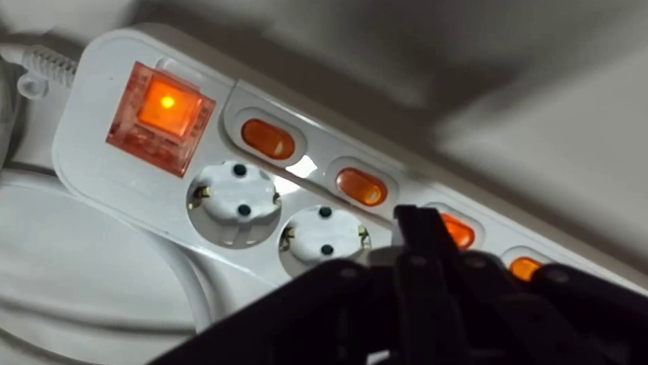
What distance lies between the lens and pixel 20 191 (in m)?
0.25

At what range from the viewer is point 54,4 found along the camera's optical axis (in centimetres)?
21.7

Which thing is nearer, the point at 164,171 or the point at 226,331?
the point at 226,331

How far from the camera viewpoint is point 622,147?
0.23 meters

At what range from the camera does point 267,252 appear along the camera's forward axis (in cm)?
21.1

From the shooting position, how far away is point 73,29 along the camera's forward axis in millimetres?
221

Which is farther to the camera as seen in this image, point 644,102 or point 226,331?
point 644,102

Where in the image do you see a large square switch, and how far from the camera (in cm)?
(168,107), 19.2 cm

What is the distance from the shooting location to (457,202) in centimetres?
20.5

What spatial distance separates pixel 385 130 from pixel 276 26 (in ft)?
0.22

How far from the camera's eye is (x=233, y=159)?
198mm

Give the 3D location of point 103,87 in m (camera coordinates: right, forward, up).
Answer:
(-0.082, 0.189, 0.035)

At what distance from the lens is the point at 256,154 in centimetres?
19.9

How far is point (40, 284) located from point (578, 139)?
277 millimetres

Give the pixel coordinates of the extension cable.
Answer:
(93, 107)

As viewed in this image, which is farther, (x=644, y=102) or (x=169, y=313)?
(x=169, y=313)

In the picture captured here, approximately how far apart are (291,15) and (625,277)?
0.18 m

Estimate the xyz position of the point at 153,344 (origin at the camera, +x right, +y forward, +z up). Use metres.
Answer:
(-0.093, 0.276, -0.088)

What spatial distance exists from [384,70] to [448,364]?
0.525ft
